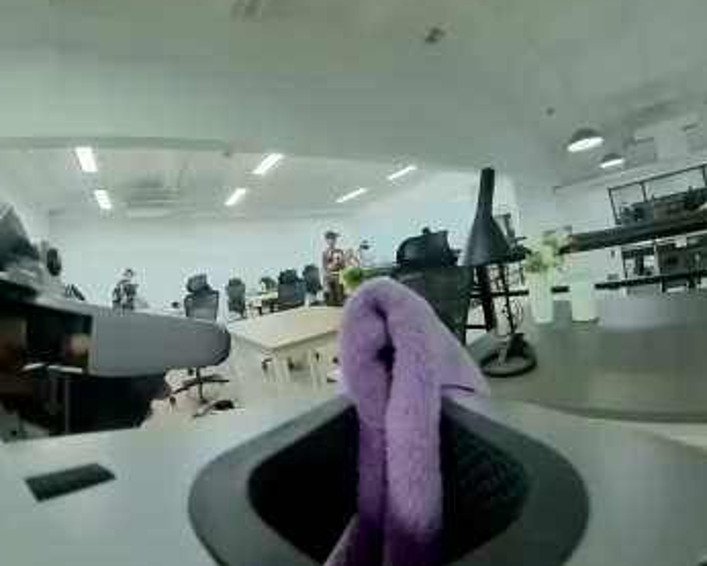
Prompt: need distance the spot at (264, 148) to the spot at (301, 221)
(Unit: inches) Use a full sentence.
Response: A straight line from the spot at (264, 148) to the spot at (301, 221) would be 154.6 in long.

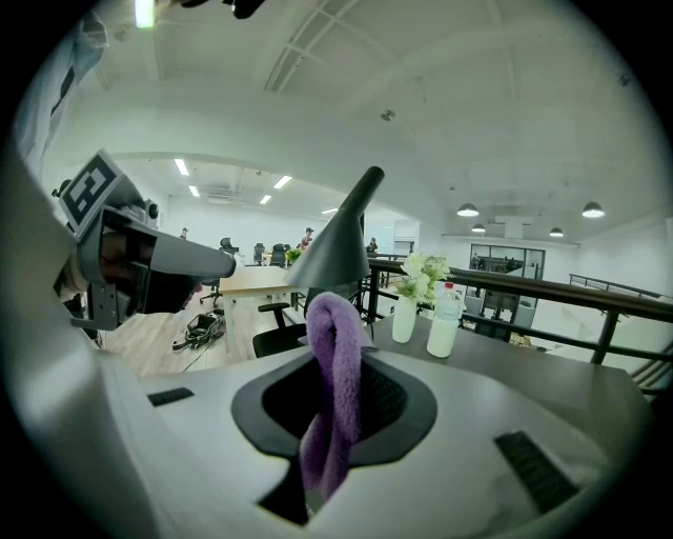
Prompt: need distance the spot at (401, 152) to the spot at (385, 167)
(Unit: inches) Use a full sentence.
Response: A straight line from the spot at (401, 152) to the spot at (385, 167) would be 19.7 in long.

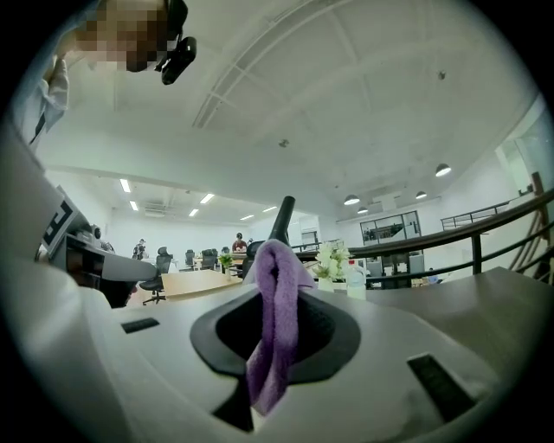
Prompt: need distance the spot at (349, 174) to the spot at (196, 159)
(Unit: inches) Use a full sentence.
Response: A straight line from the spot at (349, 174) to the spot at (196, 159) would be 169.9 in long.

